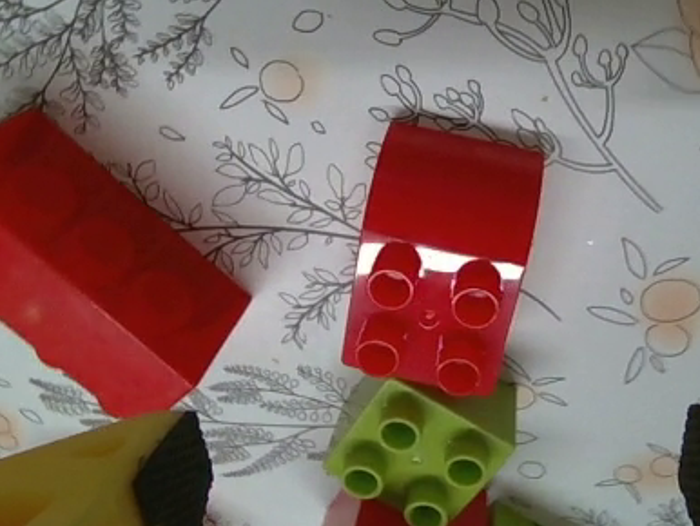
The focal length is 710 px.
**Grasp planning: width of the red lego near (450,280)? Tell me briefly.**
For the red lego near (450,280), the width is 1.2 inches.

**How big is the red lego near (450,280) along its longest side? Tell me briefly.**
At its longest, the red lego near (450,280) measures roughly 2.0 inches.

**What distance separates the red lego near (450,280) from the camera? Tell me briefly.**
Measured from the camera, the red lego near (450,280) is 5.2 inches away.

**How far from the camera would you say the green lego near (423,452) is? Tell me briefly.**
Relative to the camera, the green lego near (423,452) sits at a depth of 5.9 inches.

